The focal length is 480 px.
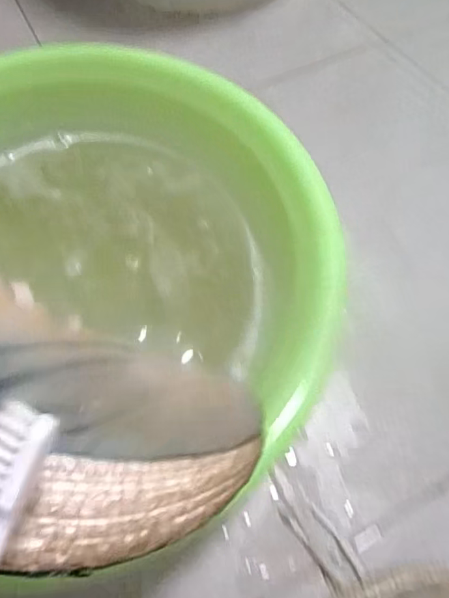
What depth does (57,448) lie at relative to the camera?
0.159m

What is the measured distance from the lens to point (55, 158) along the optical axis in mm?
399

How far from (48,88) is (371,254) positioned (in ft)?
1.081

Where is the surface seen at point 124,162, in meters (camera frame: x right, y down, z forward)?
(-0.094, -0.130, 0.404)

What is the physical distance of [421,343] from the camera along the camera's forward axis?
0.436 meters

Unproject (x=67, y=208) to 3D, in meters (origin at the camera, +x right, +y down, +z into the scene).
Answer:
(-0.138, -0.084, 0.384)

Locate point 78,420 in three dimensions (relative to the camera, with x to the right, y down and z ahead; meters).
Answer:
(-0.050, 0.035, 0.162)

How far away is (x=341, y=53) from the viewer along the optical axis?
571mm

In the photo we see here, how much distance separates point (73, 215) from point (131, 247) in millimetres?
60

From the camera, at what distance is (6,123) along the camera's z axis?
0.372 metres

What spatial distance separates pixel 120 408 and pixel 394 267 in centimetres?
35.7

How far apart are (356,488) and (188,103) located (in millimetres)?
310

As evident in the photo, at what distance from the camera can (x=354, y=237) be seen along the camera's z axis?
0.472 metres

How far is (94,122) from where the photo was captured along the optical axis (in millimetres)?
399

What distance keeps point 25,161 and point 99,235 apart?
112 millimetres

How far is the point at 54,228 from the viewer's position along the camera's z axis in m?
0.374

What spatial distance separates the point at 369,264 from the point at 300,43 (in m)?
0.302

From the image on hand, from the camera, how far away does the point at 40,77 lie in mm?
360
